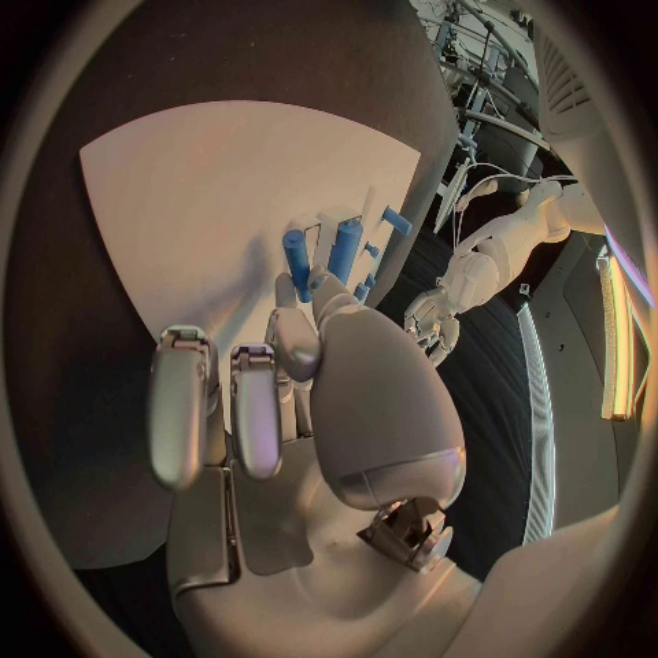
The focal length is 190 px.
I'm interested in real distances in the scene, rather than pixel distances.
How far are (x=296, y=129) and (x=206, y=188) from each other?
6.1 cm

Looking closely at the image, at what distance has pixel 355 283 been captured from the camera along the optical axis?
312 mm

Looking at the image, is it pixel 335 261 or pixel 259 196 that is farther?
pixel 335 261

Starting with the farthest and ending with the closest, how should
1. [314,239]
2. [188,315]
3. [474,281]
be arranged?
1. [474,281]
2. [314,239]
3. [188,315]

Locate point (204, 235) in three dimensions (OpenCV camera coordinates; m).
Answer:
(-0.063, -0.039, 0.081)

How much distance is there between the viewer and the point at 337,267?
171mm

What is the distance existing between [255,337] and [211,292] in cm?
7.1

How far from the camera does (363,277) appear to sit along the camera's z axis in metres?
0.330

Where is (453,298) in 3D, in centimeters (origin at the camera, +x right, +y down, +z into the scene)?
(24.1, -4.5, 29.5)

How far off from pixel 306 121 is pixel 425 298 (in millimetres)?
340

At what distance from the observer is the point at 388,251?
1.406 feet

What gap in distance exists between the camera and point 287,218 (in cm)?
12.3

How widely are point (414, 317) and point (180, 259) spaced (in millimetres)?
381

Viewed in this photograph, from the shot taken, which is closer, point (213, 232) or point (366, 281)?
point (213, 232)

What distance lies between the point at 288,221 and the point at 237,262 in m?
0.044

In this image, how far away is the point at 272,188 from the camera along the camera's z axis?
99mm

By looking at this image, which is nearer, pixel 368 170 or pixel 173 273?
pixel 173 273

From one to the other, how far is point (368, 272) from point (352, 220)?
184 mm

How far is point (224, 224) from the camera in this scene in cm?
8.7

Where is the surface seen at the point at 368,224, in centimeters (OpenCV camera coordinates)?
(5.7, -10.7, 22.0)

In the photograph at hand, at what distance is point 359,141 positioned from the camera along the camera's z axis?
0.131 metres

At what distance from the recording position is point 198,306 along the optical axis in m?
0.099

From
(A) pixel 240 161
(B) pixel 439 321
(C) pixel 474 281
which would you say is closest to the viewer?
(A) pixel 240 161
